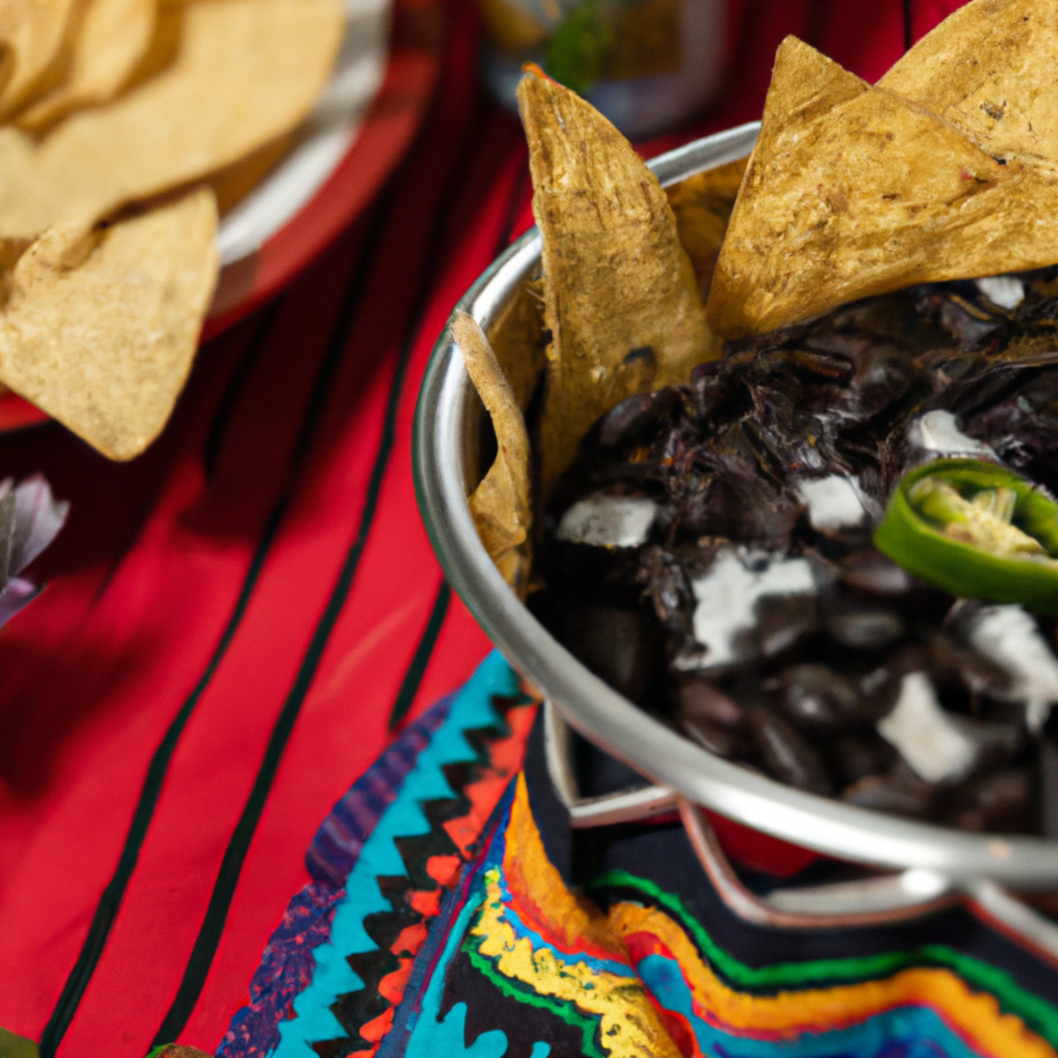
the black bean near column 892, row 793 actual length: 11 mm
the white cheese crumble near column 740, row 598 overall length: 23 mm
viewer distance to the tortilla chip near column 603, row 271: 208 mm
